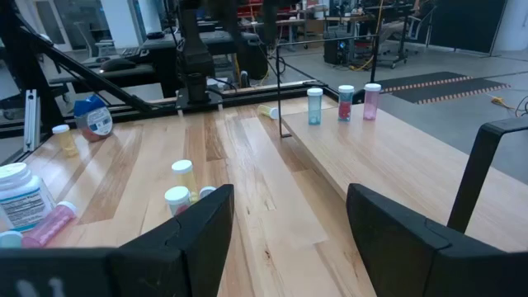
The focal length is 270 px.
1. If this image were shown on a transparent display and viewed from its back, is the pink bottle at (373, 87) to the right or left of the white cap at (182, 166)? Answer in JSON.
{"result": "left"}
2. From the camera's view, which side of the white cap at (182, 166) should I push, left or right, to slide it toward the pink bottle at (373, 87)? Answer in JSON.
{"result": "left"}
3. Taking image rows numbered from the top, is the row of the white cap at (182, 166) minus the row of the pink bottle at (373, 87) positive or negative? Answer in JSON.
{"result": "positive"}
